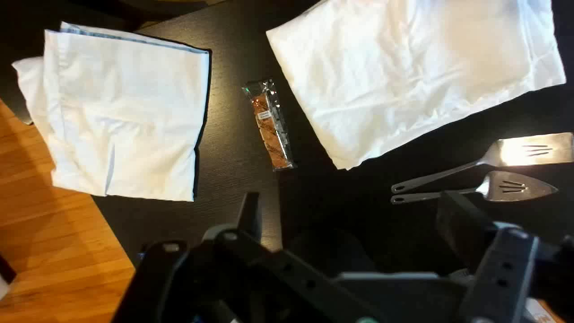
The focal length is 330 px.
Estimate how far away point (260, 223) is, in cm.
14.5
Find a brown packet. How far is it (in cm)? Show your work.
Pixel: (260, 91)
Opposite edges: (256, 82), (285, 168)
Size in the image = sqrt((285 - 256)^2 + (168 - 82)^2) = 91 px
Real size ≈ 15.2 cm
Distance from the camera = focal length * real size / size in the image = 330 * 15.2 / 91 = 55.1 cm
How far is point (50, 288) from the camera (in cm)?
171.5
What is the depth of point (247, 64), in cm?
52.3
